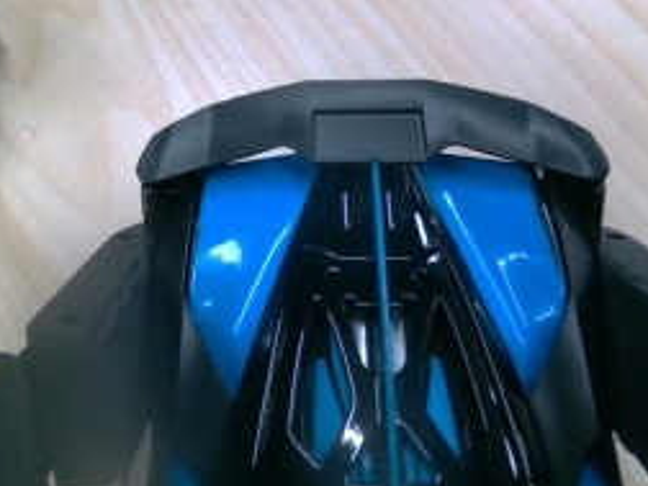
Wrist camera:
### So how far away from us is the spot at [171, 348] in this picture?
73 millimeters

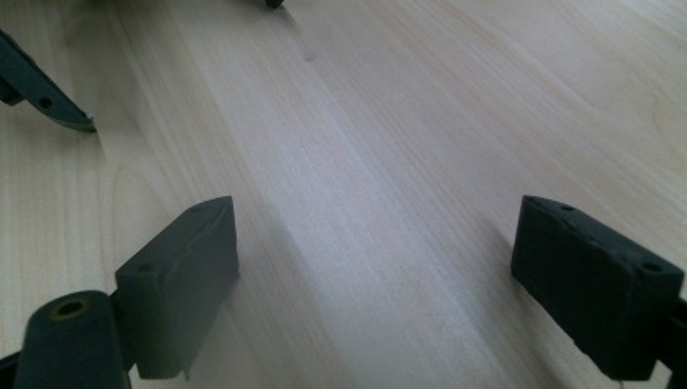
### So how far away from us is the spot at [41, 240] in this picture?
108 millimeters

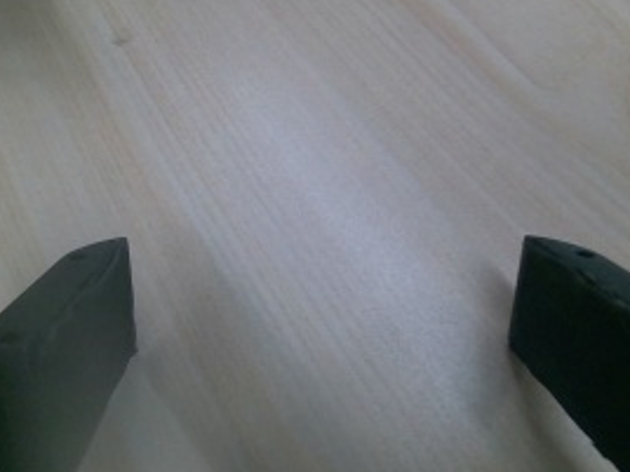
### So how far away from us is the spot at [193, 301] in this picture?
110 millimeters

